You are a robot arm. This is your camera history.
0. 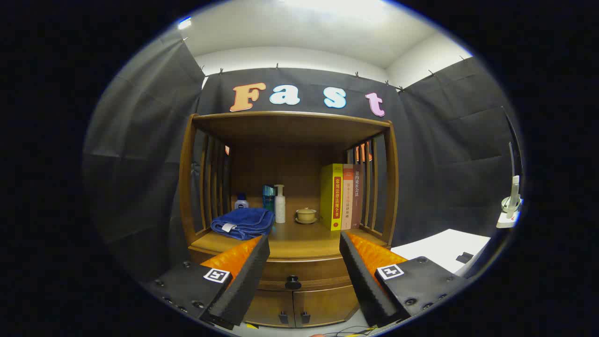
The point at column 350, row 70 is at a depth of 46 inches.
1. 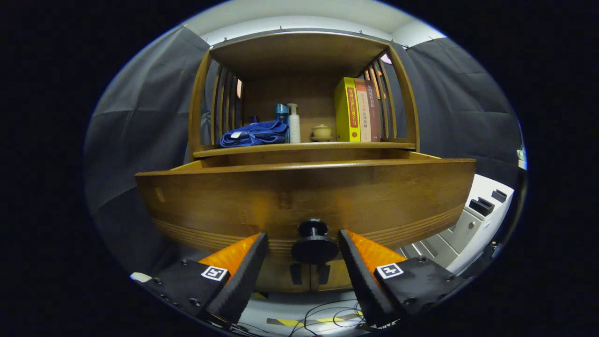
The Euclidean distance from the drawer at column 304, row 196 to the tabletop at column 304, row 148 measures 8 inches.
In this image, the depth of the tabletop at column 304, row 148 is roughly 13 inches.
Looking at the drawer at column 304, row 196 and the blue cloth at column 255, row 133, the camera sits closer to the drawer.
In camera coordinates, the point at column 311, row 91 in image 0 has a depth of 42 inches.
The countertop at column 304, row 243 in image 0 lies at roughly 16 inches from the camera.
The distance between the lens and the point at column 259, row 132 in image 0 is 20 inches.
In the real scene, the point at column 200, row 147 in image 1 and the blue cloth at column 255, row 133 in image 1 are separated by 6 inches, point to point.
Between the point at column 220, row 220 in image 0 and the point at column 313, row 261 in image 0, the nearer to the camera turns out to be the point at column 313, row 261 in image 0.
